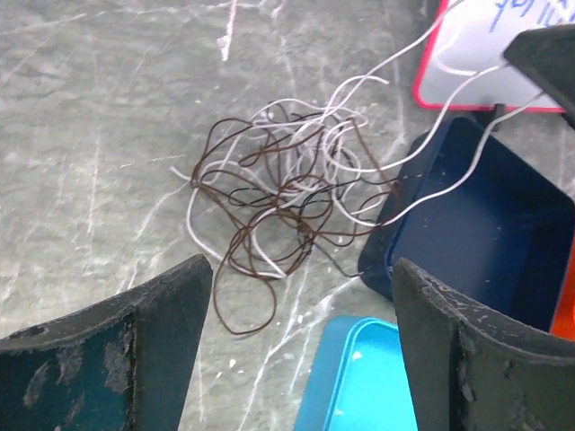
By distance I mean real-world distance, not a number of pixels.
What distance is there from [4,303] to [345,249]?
0.27 metres

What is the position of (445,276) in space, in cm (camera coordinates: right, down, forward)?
(16.4, 6.3, 39.0)

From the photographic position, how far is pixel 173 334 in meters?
0.11

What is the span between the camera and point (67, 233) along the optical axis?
1.006ft

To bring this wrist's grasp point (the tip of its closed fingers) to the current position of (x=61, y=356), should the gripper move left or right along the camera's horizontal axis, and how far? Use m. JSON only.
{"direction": "left", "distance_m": 0.042}

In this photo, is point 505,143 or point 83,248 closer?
point 83,248

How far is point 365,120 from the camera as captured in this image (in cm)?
40.2

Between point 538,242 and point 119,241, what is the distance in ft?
1.40

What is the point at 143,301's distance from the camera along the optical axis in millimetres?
99

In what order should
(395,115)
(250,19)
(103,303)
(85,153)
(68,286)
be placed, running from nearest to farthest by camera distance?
(103,303), (68,286), (85,153), (250,19), (395,115)

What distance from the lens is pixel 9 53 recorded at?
0.32m

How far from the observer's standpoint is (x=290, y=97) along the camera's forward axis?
0.38 m

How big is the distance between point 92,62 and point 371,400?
0.38 m

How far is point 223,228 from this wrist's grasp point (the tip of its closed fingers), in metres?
0.20

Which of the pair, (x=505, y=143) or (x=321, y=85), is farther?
(x=505, y=143)

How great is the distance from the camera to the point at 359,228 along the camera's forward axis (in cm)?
37.6

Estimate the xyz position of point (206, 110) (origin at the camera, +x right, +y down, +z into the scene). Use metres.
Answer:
(-0.072, -0.094, 0.356)

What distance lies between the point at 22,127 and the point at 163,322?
11.20 inches

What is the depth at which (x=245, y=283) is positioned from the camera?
33.6 cm

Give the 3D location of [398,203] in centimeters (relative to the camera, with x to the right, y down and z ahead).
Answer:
(10.3, -1.1, 35.3)

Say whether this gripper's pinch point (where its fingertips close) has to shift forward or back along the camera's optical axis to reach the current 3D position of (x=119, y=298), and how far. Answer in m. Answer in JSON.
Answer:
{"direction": "back", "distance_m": 0.046}

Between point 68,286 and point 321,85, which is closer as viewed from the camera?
point 68,286

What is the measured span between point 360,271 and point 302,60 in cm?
21.9

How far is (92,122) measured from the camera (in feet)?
1.07

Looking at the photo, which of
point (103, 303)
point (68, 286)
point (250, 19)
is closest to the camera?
point (103, 303)

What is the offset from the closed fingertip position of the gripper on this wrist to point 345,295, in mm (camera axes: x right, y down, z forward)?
(49, 57, 209)

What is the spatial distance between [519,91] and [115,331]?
0.47m
